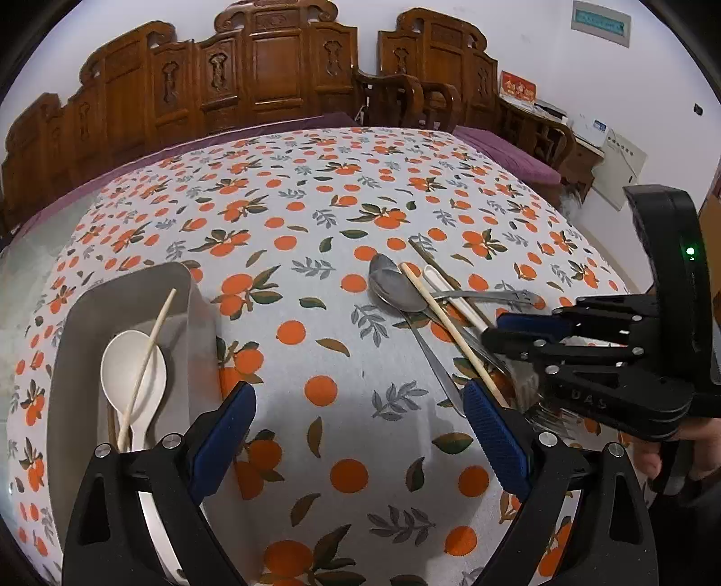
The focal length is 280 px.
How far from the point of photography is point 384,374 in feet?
0.59

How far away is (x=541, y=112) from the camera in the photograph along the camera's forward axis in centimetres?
106.9

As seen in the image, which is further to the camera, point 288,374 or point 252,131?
point 252,131

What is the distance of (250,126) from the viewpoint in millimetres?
897

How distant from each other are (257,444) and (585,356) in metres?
0.19

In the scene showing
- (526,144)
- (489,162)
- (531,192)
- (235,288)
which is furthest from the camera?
(526,144)

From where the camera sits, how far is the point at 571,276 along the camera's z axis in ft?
0.88

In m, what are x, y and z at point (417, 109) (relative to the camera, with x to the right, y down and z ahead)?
(0.152, -0.518, 0.583)

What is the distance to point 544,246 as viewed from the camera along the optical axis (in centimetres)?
29.9

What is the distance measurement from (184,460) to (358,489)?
0.10 m

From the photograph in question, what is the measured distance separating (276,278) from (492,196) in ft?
1.12

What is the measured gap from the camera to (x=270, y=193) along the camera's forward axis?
0.31m

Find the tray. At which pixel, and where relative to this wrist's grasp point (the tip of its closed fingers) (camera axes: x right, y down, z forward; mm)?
(198, 307), offset (-99, -35, 19)

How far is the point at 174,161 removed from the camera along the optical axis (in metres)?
0.41

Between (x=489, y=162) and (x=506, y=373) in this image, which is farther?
(x=489, y=162)

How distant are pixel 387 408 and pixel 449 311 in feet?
0.31

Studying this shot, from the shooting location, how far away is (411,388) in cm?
17.4

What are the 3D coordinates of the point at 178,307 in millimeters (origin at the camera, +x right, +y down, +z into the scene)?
(-138, 1, 179)
